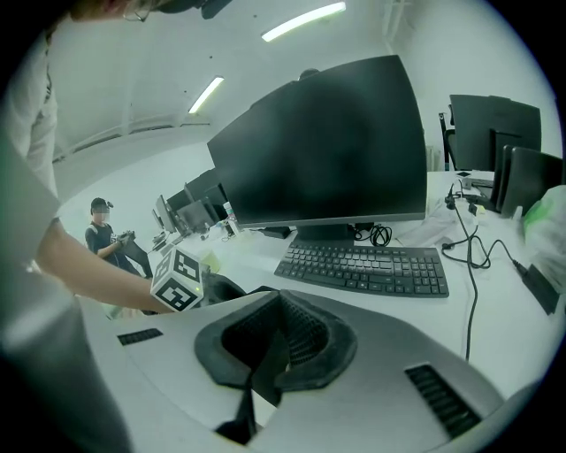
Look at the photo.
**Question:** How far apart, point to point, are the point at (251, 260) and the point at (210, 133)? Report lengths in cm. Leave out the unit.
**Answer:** 488.3

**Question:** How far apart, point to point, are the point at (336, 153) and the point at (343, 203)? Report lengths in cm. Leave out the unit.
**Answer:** 10.4

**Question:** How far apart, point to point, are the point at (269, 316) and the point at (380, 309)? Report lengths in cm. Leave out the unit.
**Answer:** 25.6

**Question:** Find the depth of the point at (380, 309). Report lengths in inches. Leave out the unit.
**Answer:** 7.9

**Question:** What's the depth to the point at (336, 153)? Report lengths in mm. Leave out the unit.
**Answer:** 232

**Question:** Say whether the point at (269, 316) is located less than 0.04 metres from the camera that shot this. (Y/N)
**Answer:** N

